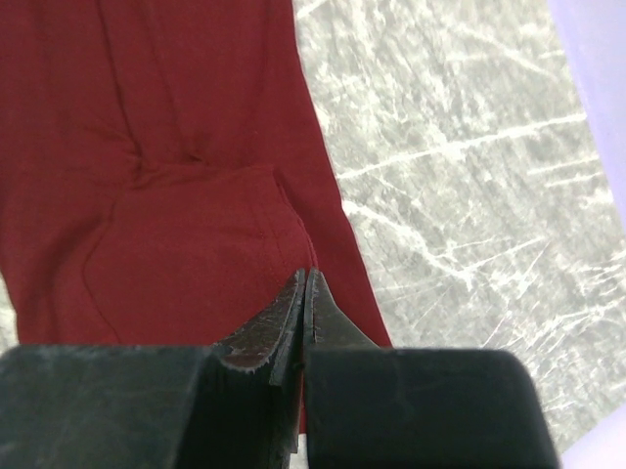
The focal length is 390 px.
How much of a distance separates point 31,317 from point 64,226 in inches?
2.73

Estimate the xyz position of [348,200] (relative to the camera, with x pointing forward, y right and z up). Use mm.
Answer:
(330, 24, 27)

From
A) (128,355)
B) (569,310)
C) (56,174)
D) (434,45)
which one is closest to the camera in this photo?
(128,355)

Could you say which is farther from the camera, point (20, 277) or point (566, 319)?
point (566, 319)

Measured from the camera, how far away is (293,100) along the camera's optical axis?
0.302 m

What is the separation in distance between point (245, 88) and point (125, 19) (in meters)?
0.094

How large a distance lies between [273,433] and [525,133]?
1.289 ft

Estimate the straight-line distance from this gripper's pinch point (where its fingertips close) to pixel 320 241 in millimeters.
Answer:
170

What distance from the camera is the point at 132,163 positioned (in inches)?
10.89

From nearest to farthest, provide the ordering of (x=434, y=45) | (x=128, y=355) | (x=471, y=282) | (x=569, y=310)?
(x=128, y=355) < (x=434, y=45) < (x=471, y=282) < (x=569, y=310)

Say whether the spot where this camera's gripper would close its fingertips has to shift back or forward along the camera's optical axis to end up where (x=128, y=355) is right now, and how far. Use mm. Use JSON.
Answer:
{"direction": "back", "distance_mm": 115}

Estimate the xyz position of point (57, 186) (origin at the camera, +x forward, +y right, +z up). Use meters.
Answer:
(0.265, -0.184, 0.032)

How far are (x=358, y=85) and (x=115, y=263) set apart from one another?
9.30 inches

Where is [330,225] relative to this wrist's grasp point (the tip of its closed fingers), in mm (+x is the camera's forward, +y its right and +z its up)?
(169, 13, 24)

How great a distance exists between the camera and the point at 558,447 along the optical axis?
423mm

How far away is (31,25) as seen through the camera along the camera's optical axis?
9.95 inches

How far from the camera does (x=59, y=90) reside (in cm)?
26.0

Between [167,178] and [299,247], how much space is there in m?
0.114

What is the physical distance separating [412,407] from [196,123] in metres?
0.288

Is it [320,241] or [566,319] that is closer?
[320,241]

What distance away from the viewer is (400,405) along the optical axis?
3.1cm

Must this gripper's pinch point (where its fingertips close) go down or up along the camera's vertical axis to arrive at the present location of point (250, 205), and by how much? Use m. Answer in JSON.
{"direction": "up", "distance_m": 0.040}

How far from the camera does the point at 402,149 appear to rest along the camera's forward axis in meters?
0.338

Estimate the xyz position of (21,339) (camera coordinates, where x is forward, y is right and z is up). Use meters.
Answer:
(0.270, -0.213, -0.076)

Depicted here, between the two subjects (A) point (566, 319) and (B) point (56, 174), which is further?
(A) point (566, 319)

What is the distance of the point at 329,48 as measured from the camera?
312 millimetres

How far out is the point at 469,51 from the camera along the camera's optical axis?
0.346 metres
